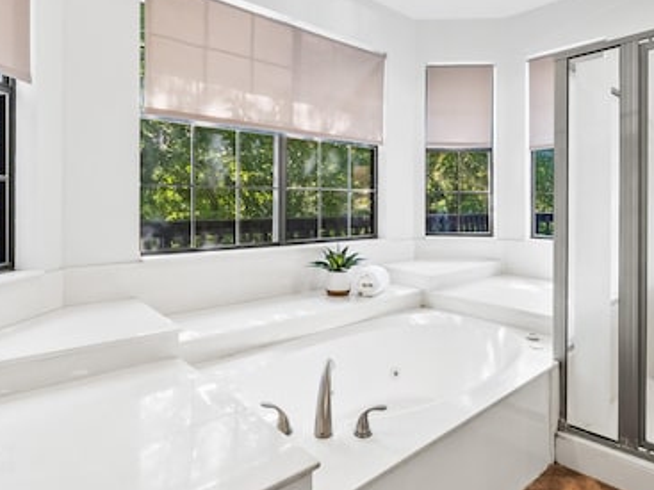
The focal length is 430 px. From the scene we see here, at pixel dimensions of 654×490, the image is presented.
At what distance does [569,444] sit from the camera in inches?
79.5

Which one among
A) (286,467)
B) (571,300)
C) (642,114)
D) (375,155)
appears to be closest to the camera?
(286,467)

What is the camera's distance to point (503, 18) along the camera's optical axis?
3.31 metres

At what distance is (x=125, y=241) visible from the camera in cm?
223

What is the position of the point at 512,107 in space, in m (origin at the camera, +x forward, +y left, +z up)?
(3.36, -1.54, 1.14)

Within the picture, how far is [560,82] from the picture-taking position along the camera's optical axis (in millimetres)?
1936

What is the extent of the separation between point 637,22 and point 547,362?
2.32 m

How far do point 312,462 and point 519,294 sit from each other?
2.21 meters

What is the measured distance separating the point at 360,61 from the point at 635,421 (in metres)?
2.75

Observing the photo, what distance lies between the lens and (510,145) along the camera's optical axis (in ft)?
11.1

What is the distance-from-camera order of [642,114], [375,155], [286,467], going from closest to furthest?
1. [286,467]
2. [642,114]
3. [375,155]

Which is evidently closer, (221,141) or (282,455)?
(282,455)

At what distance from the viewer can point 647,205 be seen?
1.73 metres

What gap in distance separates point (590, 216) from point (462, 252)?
1.64 metres

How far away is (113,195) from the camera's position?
2.18 meters

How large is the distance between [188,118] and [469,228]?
7.93ft

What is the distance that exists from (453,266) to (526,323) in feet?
2.89

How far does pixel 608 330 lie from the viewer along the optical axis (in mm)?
1886

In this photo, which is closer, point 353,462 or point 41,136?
point 353,462

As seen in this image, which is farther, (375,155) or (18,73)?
(375,155)

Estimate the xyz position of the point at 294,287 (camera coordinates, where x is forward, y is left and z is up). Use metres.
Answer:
(2.88, 0.19, -0.27)

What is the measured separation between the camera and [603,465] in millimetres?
1911

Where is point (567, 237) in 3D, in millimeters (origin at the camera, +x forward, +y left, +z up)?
(2006, -1178, 41)
